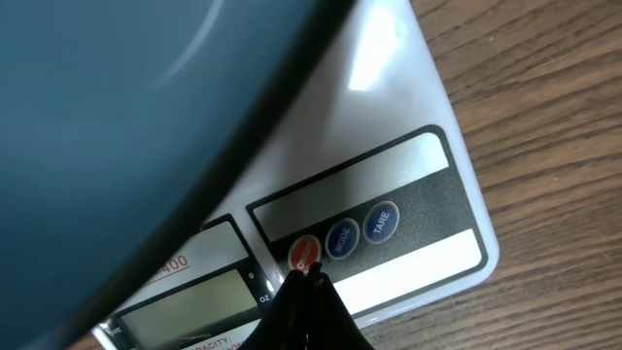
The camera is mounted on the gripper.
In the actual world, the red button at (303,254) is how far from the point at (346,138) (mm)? roughly 43 millimetres
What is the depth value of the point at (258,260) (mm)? roughly 111 millimetres
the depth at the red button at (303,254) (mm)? roughly 110 millimetres
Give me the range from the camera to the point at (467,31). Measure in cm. roughly 11.3 centimetres
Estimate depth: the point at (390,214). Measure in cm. roughly 10.6 centimetres
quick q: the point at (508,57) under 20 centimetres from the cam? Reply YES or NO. YES
